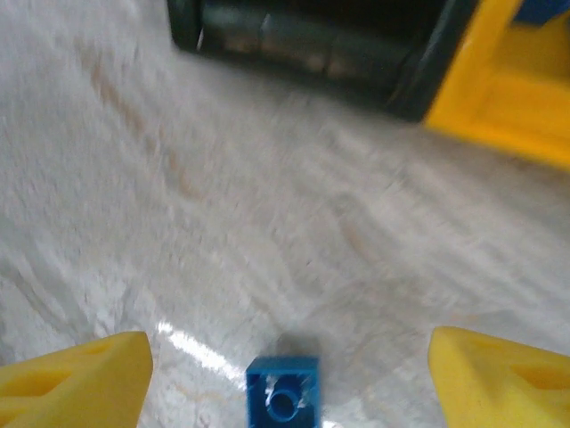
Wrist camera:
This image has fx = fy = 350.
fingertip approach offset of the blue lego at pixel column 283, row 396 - 1.4 inches
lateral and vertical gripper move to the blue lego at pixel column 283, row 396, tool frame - left 0.1 inches and down 2.6 inches
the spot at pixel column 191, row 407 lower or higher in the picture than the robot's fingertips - lower
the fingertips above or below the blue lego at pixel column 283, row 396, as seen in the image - above
